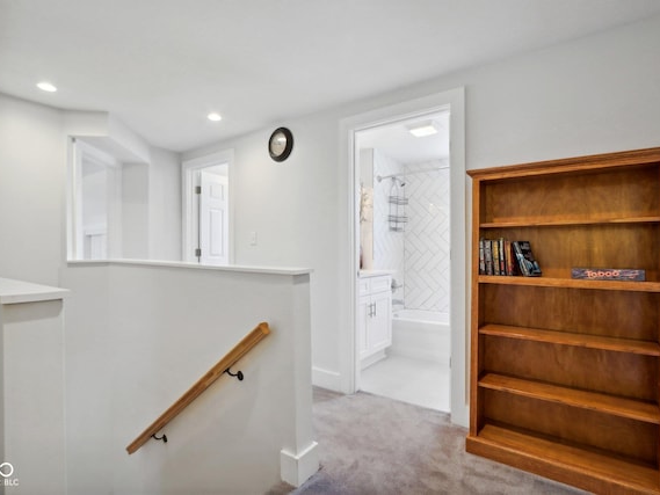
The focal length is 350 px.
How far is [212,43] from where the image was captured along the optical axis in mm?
2066

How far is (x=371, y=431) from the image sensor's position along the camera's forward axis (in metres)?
2.29

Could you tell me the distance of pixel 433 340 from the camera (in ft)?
12.7

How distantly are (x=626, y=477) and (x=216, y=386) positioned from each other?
2264 mm

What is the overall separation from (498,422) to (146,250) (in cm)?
382

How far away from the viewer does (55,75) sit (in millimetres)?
2491

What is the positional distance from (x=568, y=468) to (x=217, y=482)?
2001mm

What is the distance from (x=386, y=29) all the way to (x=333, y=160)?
1190 millimetres

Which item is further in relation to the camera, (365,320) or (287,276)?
(365,320)

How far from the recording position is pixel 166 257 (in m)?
4.29

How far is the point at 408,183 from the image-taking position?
5.03 metres

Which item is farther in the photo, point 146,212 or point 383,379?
point 146,212

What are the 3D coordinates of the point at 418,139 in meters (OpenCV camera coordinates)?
(1.01, -1.23, 3.98)

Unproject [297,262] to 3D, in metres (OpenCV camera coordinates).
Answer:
(-0.30, 0.14, 3.24)

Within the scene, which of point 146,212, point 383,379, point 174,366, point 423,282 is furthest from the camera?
point 423,282

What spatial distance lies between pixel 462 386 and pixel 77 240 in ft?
11.7

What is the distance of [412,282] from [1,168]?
451 centimetres

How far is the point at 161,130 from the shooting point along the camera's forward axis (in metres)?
3.64

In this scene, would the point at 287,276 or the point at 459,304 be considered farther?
the point at 459,304

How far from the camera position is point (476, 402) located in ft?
6.65

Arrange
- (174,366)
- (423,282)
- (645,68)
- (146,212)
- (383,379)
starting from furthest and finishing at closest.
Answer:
(423,282), (146,212), (383,379), (174,366), (645,68)

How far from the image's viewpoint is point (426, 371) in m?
3.53

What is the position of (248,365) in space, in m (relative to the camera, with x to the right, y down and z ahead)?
(-0.48, 0.70, 2.08)
